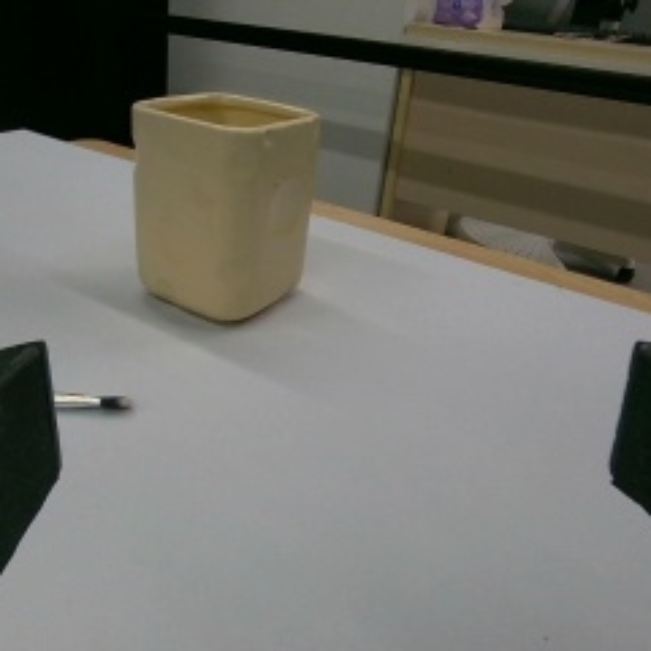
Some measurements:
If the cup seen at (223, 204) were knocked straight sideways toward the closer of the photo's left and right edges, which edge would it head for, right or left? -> left
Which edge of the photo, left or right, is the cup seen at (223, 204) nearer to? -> left
